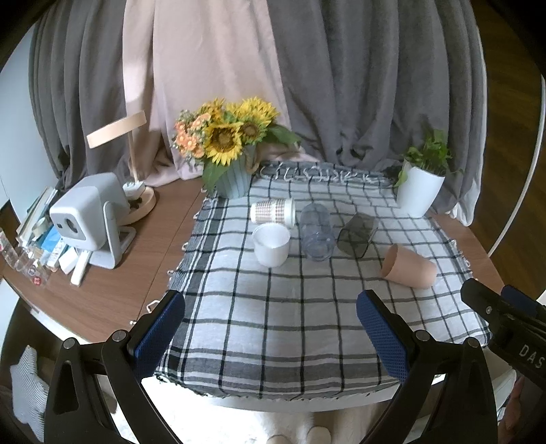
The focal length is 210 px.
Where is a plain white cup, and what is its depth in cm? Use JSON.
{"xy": [272, 238], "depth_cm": 39.2}
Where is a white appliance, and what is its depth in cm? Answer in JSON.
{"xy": [106, 202], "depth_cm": 33.6}
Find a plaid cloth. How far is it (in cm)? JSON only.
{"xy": [283, 332], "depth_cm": 30.3}
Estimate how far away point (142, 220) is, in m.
0.523
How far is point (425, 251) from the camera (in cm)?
42.5
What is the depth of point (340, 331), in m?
0.299
